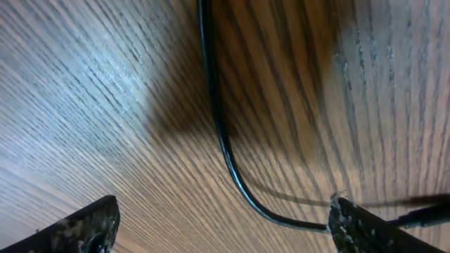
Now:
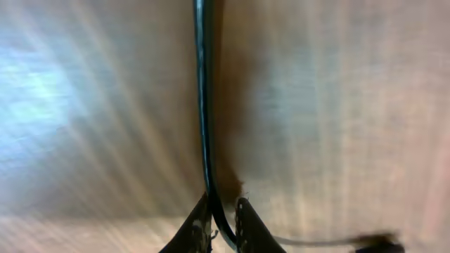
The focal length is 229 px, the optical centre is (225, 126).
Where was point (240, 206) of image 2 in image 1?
on the gripper
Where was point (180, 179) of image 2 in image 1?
[346, 135]
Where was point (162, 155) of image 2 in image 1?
[337, 113]
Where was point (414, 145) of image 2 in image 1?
out of view
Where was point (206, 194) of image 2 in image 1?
on the gripper
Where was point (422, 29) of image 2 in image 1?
out of view
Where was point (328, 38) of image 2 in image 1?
out of view
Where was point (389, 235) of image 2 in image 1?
out of view
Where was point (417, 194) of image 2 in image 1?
out of view
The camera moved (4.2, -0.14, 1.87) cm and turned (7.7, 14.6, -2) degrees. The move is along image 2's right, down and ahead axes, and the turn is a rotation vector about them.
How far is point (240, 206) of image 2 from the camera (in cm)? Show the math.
Same point in image 1: it moves with the camera, so can't triangulate
Depth by eye: about 8.1 cm
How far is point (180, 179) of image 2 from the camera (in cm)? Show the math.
Same point in image 1: (346, 135)
Lens distortion: small
Corrected for the turn = (346, 135) rotated by (-7.7, -14.6, 2) degrees = (279, 167)
Shift in x = 279 - 180 = 99 px
Pixels from centre = 279 - 225 = 54 px
Depth = (focal length * move right - pixels from centre * move ahead) / shift = (229 * 4.2 - 54 * 1.87) / 99 = (961.8 - 100.98) / 99 = 860.82 / 99 = 8.7 cm
